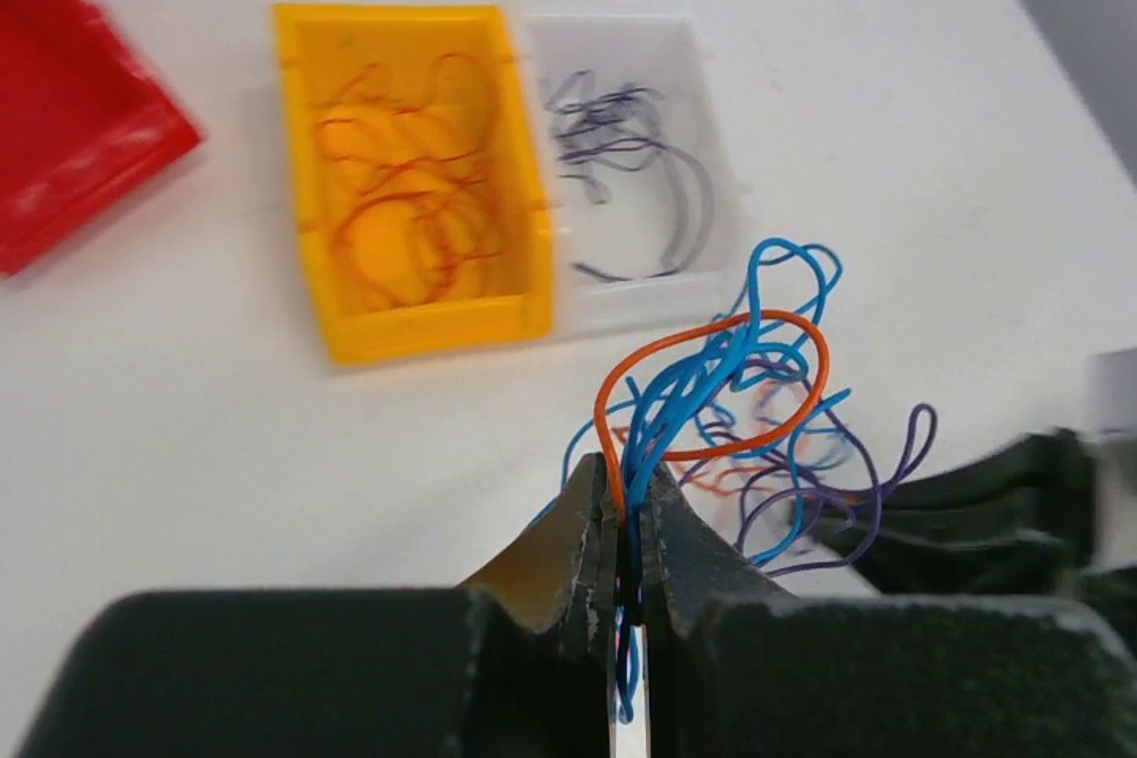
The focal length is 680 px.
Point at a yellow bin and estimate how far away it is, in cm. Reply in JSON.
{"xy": [422, 217], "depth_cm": 41.6}
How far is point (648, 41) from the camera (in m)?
0.417
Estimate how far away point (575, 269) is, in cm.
43.2
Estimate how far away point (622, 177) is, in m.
0.455
